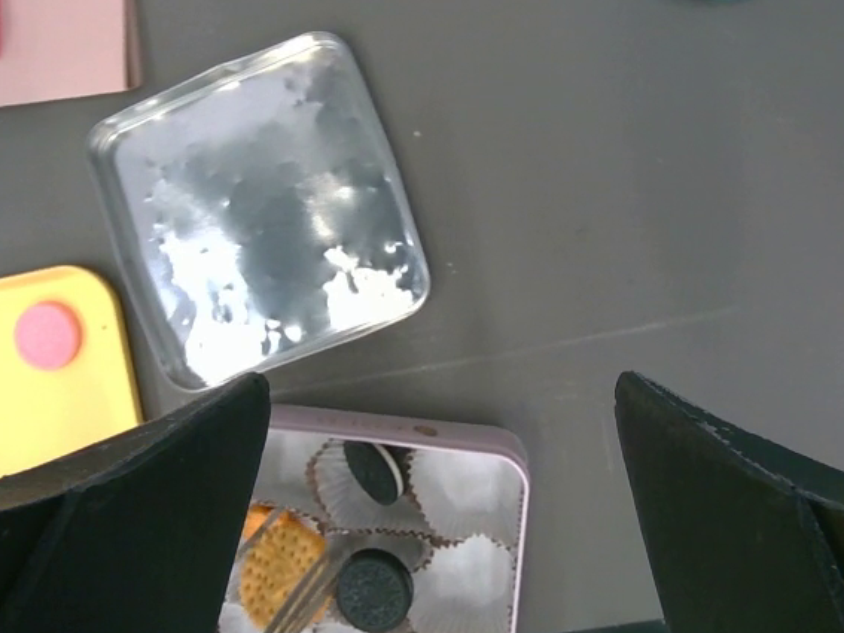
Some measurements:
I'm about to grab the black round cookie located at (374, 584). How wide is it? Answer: ~4.3 centimetres
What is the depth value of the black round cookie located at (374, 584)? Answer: ~32.8 centimetres
